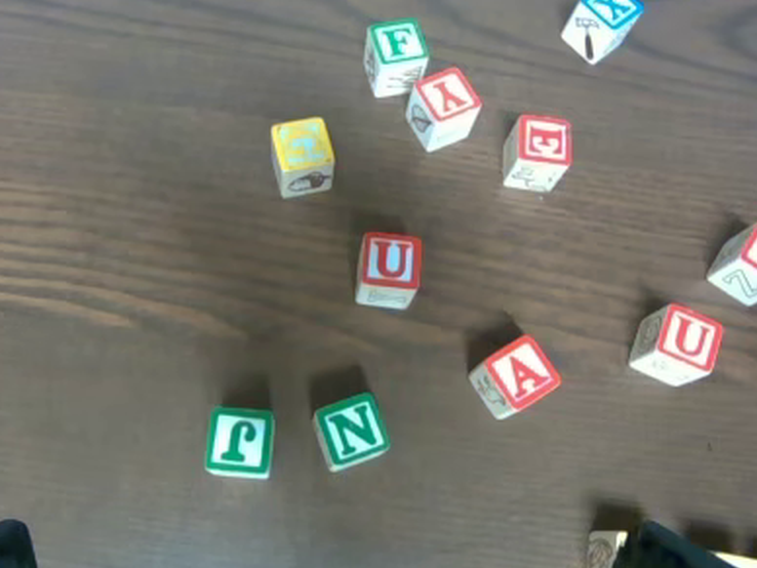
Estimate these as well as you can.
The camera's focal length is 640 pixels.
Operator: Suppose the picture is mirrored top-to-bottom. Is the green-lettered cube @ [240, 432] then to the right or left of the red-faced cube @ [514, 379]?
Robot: left
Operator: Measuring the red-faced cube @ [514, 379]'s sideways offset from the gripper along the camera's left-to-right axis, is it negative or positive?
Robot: positive
